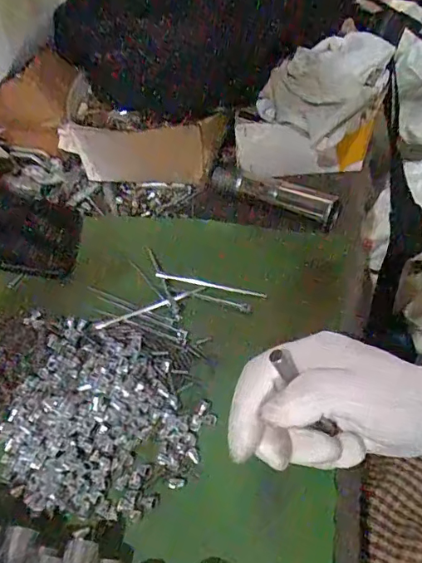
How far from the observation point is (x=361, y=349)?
10.15 inches

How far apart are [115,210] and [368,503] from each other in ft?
1.133

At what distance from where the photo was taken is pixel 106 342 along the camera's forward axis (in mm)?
361

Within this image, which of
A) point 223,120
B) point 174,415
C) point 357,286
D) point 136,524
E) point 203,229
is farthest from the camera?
point 357,286

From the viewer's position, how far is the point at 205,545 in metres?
0.268

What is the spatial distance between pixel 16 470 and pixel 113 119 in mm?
307

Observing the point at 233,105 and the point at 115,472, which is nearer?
the point at 115,472

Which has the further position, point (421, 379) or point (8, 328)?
point (8, 328)

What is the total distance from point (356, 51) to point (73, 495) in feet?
1.340

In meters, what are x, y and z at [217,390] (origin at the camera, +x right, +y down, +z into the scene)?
(0.005, 0.076, 0.329)

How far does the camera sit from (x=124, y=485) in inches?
11.58

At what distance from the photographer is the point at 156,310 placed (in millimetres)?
377

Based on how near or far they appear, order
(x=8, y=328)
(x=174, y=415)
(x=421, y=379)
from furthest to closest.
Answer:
(x=8, y=328) > (x=174, y=415) > (x=421, y=379)

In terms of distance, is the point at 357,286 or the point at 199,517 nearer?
the point at 199,517

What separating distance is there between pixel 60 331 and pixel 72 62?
24.8 centimetres

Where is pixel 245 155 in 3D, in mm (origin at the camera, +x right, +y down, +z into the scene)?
(33, -119, 453)

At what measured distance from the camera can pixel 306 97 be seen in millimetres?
403

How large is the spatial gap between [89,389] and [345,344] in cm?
17.9

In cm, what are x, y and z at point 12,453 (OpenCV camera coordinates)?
(-12.9, 11.3, 31.4)

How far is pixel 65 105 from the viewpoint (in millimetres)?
458

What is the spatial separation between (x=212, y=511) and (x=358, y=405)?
0.116 meters

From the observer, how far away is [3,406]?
1.099 feet

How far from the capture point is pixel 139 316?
1.232 feet
